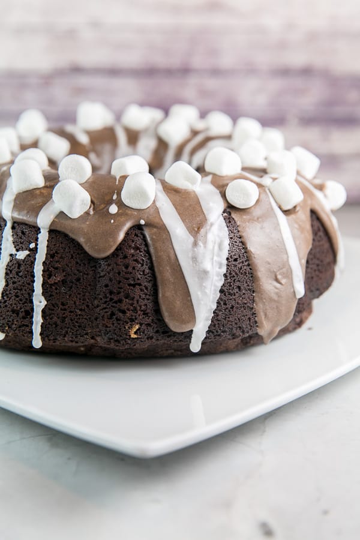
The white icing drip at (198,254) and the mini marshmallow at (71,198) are 50 millimeters apart.
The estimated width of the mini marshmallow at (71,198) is 12 millimeters.
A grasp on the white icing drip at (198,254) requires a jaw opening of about 18 millimeters.
